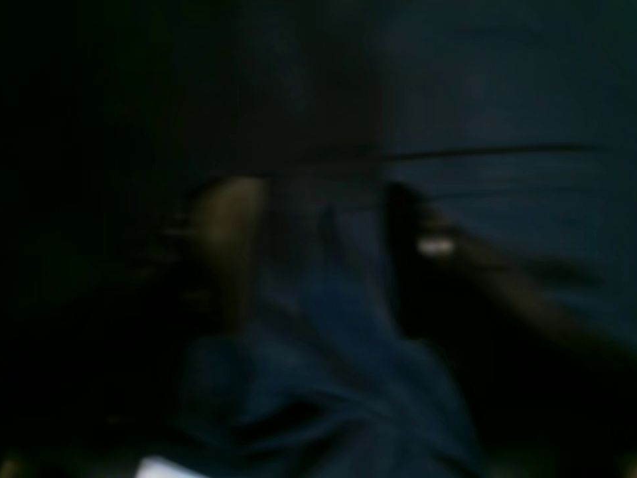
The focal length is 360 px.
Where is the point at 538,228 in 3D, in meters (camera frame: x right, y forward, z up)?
(0.104, 0.173, 0.005)

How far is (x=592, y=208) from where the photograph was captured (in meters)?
0.17

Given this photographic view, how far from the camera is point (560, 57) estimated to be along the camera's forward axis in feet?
0.53

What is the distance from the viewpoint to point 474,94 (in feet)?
0.53

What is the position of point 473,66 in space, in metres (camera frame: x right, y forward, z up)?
(0.068, 0.160, 0.076)

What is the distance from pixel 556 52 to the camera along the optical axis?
0.16 metres

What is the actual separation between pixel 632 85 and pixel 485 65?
70mm

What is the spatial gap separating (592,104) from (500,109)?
0.04m

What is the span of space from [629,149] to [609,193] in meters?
0.02

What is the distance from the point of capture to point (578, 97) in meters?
0.17

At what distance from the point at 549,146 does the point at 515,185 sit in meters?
0.02

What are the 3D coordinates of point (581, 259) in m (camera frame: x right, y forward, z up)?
(0.128, 0.177, -0.010)

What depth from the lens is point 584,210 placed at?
6.85 inches

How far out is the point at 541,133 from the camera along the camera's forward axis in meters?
0.17

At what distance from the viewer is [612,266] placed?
0.585ft

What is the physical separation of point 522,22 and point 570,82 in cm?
3.5

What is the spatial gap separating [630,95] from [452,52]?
0.09m

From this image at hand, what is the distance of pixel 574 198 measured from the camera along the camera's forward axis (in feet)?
0.57
